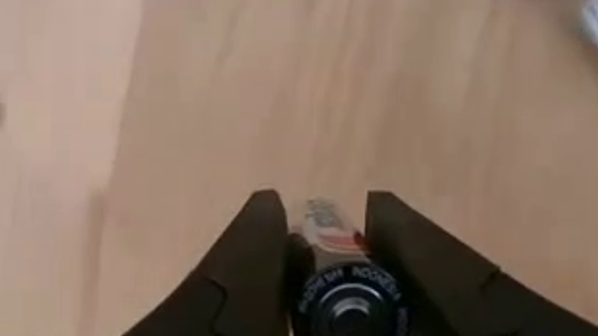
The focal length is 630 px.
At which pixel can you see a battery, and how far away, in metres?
(350,315), 0.076 metres

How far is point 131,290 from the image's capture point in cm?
19.3

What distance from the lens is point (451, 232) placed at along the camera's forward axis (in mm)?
184

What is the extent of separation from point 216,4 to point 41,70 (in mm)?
56

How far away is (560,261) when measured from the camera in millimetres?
184

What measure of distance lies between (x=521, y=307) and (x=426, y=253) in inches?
0.64

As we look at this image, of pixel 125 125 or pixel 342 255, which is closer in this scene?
pixel 342 255

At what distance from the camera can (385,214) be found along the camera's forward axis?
98 millimetres

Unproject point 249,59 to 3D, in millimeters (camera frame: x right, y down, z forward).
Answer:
(-14, -31, 178)

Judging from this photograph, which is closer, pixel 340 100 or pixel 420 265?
pixel 420 265

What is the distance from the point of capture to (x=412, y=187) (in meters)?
0.182

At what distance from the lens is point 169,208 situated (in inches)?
7.38

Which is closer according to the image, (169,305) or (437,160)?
(169,305)

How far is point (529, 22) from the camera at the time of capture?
0.563 feet

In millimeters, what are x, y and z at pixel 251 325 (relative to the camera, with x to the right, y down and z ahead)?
(-5, 16, 64)

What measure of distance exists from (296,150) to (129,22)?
0.061 metres

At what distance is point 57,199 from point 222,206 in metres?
0.051

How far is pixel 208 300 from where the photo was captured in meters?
0.069
